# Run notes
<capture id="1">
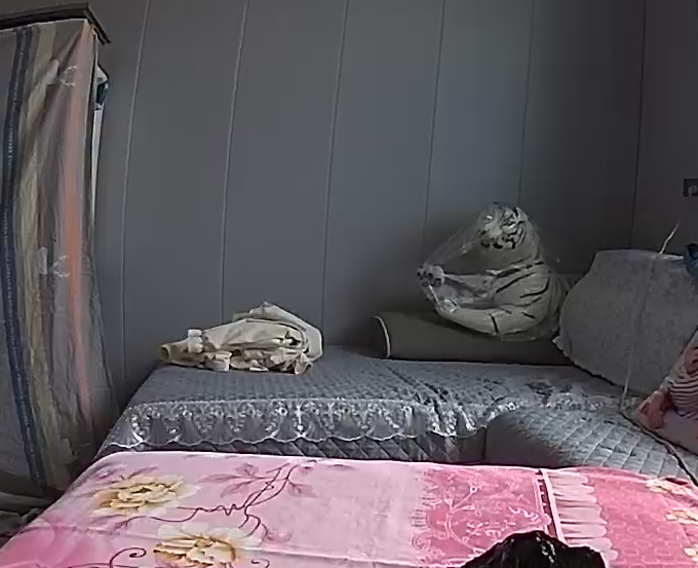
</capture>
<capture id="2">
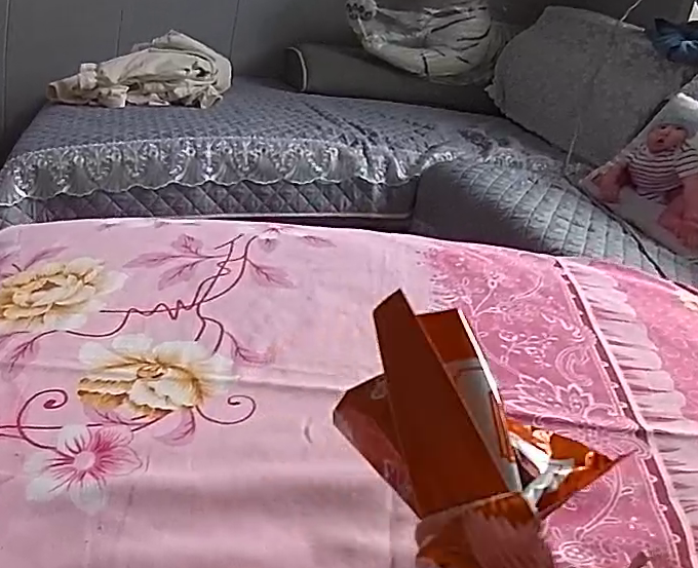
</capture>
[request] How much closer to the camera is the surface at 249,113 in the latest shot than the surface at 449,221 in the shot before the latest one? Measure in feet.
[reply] 3.1 ft
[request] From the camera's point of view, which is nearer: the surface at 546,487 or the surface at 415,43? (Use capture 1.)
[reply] the surface at 546,487
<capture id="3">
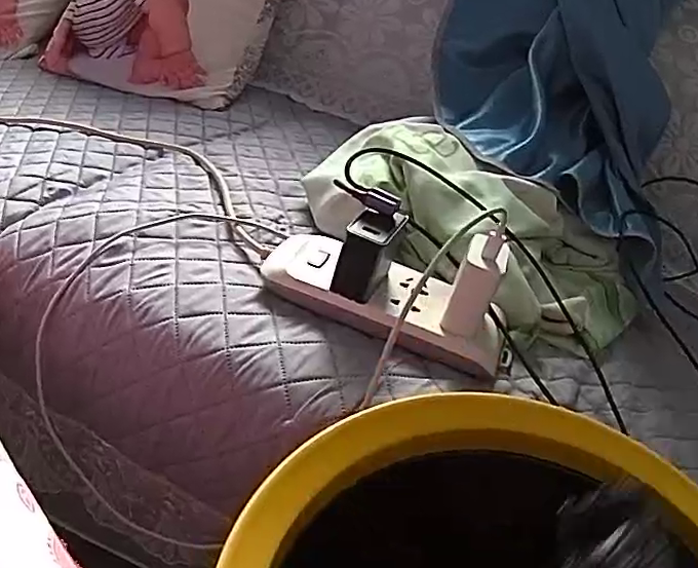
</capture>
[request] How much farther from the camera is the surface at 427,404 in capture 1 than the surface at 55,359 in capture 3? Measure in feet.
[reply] 3.7 ft
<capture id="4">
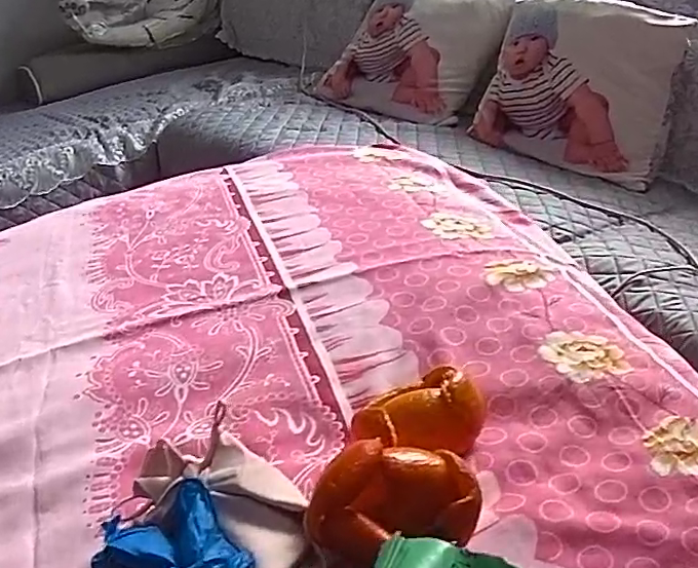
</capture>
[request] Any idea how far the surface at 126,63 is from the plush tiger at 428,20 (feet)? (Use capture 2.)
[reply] 3.3 ft
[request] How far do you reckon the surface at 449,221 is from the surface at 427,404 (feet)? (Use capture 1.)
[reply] 3.8 ft
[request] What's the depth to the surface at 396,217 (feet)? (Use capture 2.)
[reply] 4.8 ft
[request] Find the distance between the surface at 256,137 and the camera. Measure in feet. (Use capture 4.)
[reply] 3.9 ft
